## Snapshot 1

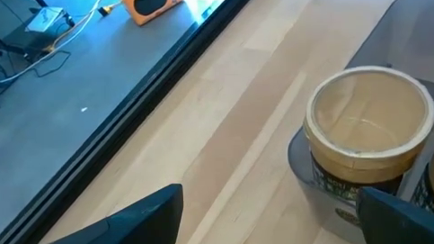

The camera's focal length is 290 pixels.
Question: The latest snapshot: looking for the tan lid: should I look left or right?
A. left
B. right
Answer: B. right

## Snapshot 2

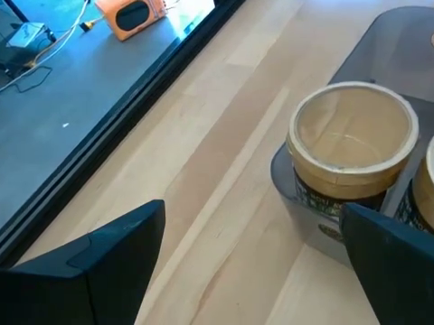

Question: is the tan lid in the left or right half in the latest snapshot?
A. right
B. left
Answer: A. right

